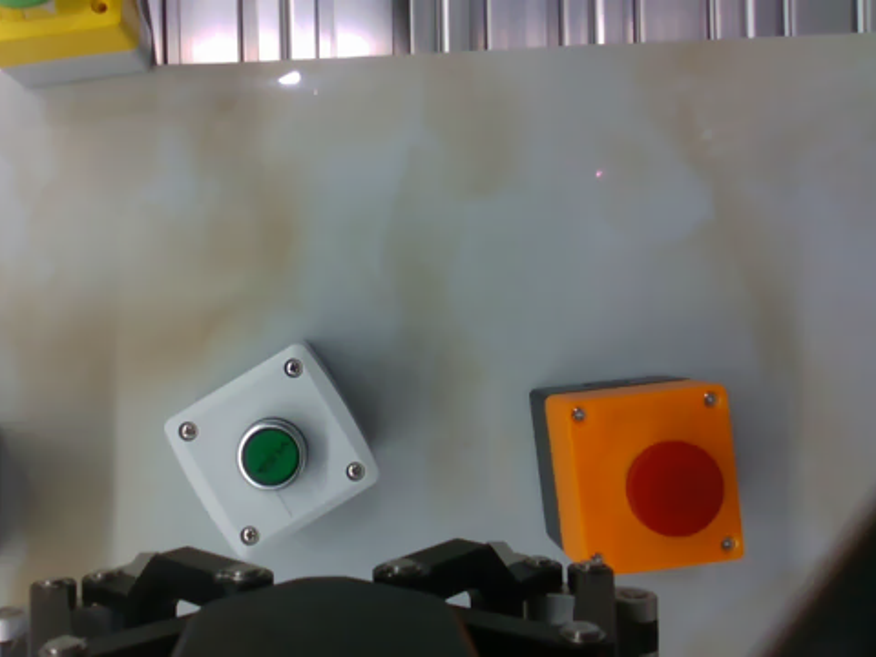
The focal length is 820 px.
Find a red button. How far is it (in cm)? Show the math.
Position in the image: (674, 473)
Edges: (628, 489), (723, 489)
Apparent size = 723 - 628 = 95 px
Physical size ~ 3.9 cm
Depth = focal length * physical size / apparent size = 820 * 3.9 / 95 = 33.7 cm
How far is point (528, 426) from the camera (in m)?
0.424
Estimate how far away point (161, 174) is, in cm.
42.1
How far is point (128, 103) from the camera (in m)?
0.421
